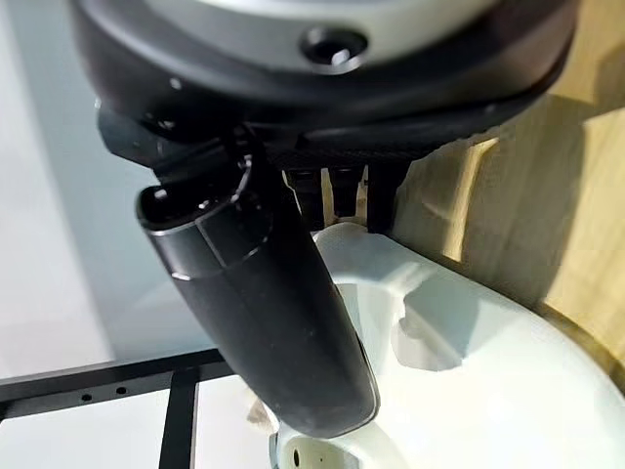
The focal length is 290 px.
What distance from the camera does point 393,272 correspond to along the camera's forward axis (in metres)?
0.125

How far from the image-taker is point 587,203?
75 millimetres

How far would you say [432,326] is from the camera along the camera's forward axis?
101 millimetres

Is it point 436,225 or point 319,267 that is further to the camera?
point 436,225

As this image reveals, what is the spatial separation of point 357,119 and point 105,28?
0.040m

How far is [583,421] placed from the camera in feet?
0.241

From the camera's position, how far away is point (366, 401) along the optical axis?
0.094 metres

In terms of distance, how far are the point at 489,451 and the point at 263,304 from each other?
9.5cm

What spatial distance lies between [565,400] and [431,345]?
3.7cm

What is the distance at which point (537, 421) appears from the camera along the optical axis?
0.271 feet

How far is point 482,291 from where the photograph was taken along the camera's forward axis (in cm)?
9.9

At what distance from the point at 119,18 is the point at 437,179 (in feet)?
0.383

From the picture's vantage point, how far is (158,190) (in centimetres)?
6.2

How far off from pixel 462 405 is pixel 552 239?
0.062 meters

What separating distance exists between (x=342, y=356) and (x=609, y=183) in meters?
0.078

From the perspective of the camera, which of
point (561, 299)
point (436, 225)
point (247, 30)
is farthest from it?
point (436, 225)

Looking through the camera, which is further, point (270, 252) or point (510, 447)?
point (510, 447)

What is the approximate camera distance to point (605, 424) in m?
0.070

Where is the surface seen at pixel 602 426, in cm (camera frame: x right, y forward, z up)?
(7.1, 7.0, -4.5)

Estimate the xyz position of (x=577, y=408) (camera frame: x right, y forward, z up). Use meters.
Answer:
(0.069, 0.075, -0.042)

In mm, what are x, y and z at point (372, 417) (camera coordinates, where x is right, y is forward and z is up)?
(21, 99, -58)

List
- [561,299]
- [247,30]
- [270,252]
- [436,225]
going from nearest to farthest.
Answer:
[247,30] → [270,252] → [561,299] → [436,225]
